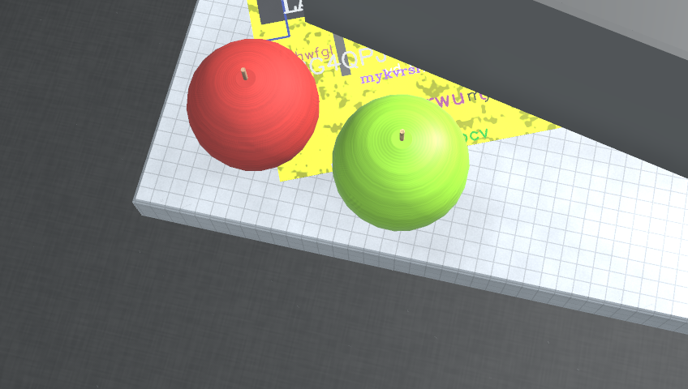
**Question:** Estimate the camera's range to pixel 15,79. In mm, please. Leave out the unit.
**Answer:** 1513

**Question:** Estimate the camera's range to pixel 674,301. In mm, please. Leave out the unit.
**Answer:** 539

**Question:** Estimate the camera's range to pixel 153,45. In mm, please. Leave out the unit.
**Answer:** 1524

**Question:** Estimate the camera's range to pixel 644,25. In mm, please. Leave out the unit.
**Answer:** 592

**Question:** Estimate the camera's range to pixel 51,241. In mm, please. Leave out the unit.
**Answer:** 1423

**Question:** Estimate the camera's range to pixel 648,50. In mm, please. Leave out the unit.
**Answer:** 463

**Question:** Compute the norm of the vector from pixel 366,156 to pixel 51,241. In mm, please. Leave out the unit.
**Answer:** 1026

